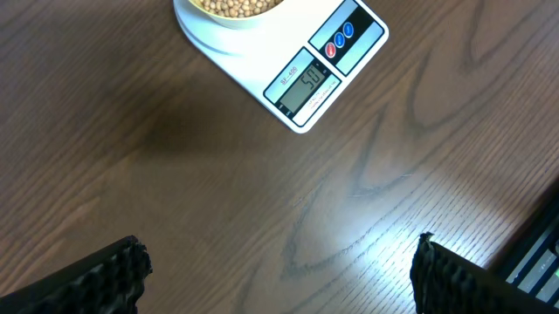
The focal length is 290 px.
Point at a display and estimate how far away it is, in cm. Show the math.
Position in the image: (311, 78)
Opposite edges: (286, 107), (318, 71)
Apparent size = sqrt((318 - 286)^2 + (107 - 71)^2) = 48 px
True size: about 5.1 cm
Depth = focal length * true size / apparent size = 290 * 5.1 / 48 = 30.8 cm
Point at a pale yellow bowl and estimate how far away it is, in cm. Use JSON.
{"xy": [238, 23], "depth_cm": 24.9}
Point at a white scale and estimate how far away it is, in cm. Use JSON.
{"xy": [295, 58], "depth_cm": 29.6}
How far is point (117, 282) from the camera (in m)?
0.083
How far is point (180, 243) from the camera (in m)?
0.309
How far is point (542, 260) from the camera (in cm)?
29.1
